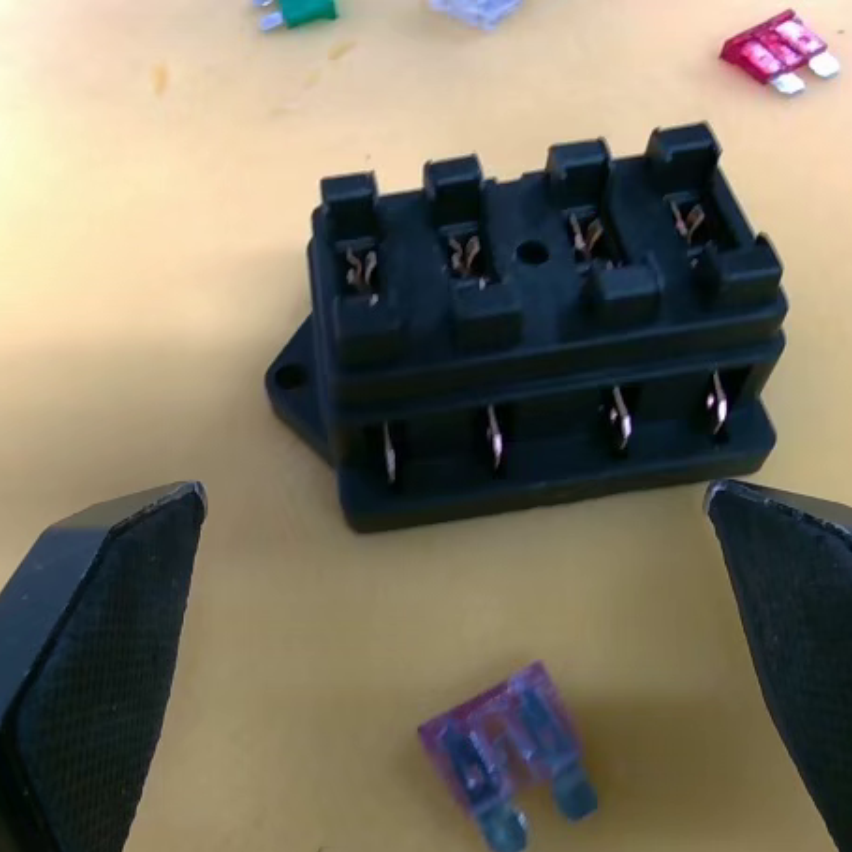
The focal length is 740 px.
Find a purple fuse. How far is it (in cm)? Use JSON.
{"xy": [510, 764], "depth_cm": 9.4}
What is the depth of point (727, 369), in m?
0.104
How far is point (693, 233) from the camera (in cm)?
10.7
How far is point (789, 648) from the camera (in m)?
0.080
